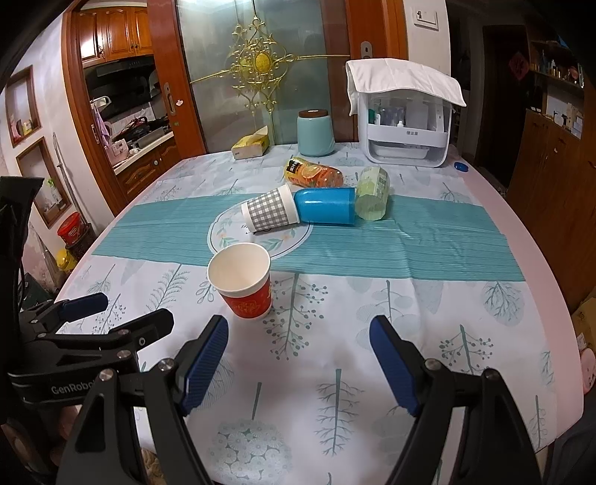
the blue cup seen at x=319, y=206 tip-to-tip length (millimetres): 93
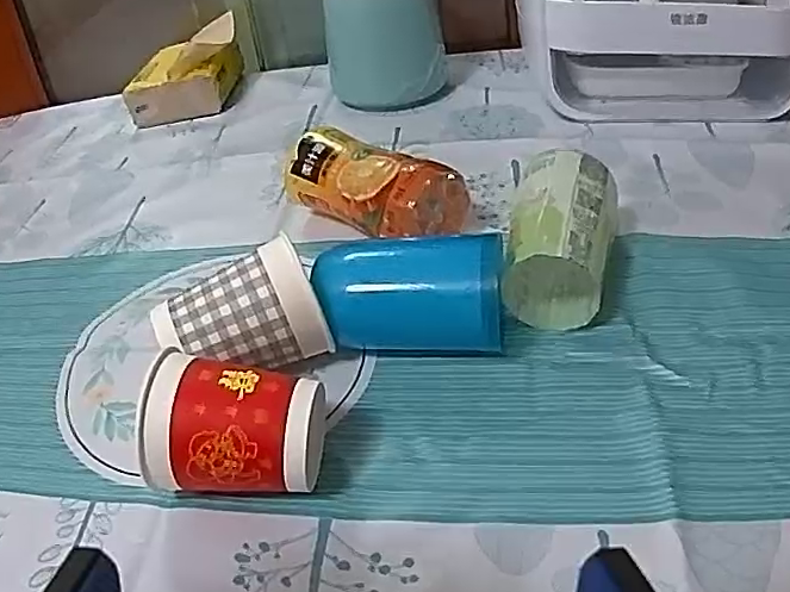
the red paper cup seen at x=223, y=425 tip-to-tip length (millimetres): 84
